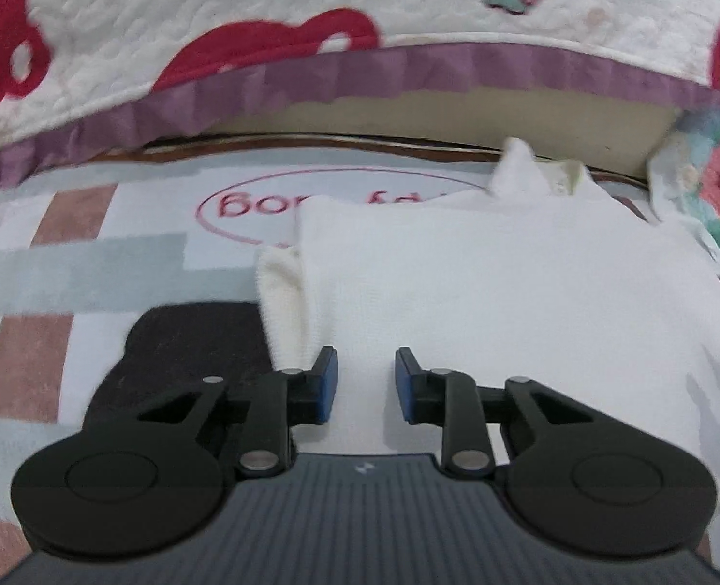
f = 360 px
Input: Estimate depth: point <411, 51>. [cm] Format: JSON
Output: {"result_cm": 25.9}
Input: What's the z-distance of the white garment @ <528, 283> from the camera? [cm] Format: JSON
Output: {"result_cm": 23.8}
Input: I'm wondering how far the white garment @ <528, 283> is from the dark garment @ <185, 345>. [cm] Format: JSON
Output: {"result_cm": 22.6}
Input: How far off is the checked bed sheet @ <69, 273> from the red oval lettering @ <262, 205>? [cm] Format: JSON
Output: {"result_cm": 15.5}
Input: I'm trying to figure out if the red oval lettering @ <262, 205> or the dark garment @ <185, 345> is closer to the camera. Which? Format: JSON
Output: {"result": "dark garment"}
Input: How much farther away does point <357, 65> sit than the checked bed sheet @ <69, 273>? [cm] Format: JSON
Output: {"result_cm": 7.3}
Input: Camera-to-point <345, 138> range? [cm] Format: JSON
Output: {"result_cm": 32.8}
